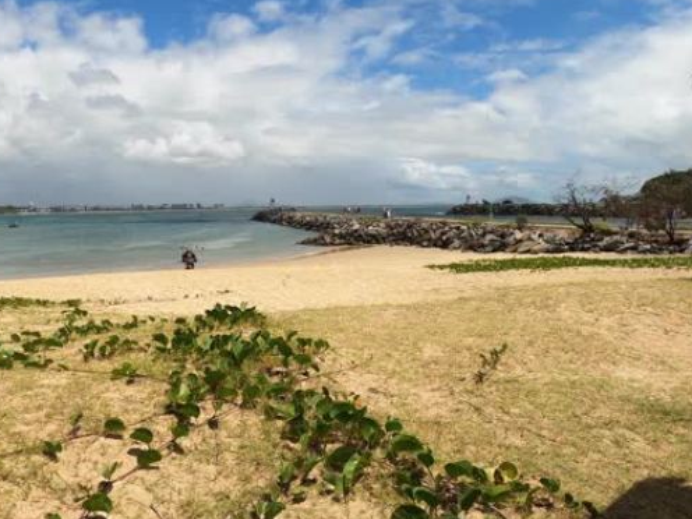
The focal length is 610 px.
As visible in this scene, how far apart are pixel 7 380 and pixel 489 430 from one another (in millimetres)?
4424

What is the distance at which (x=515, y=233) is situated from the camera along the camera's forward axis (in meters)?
40.6

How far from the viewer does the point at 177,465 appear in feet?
14.6

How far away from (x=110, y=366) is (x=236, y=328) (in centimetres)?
239

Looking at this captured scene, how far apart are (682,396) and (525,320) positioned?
3.66 meters

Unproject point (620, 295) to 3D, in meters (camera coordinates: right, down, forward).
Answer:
(5.61, 0.73, 12.95)

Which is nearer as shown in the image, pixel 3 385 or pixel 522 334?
pixel 3 385

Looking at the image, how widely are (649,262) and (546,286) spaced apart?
9.75 m

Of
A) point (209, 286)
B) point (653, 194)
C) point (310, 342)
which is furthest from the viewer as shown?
point (653, 194)

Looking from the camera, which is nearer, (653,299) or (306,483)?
(306,483)

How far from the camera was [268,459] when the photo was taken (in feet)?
15.2

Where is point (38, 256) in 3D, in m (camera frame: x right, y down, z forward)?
(-23.77, -0.26, 45.54)

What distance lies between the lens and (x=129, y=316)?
1049cm

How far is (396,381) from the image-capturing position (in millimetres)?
6804

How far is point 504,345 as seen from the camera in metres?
8.14

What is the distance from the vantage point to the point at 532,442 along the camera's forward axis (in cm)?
560

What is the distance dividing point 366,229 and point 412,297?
42.5m

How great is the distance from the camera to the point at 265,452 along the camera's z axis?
4.71 metres

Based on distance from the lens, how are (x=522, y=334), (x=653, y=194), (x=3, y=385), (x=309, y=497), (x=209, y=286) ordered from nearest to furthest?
(x=309, y=497)
(x=3, y=385)
(x=522, y=334)
(x=209, y=286)
(x=653, y=194)

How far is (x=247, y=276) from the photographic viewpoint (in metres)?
23.8

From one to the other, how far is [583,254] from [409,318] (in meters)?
23.7

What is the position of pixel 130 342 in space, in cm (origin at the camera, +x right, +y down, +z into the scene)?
(-241, 93, 666)

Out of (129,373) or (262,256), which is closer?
(129,373)
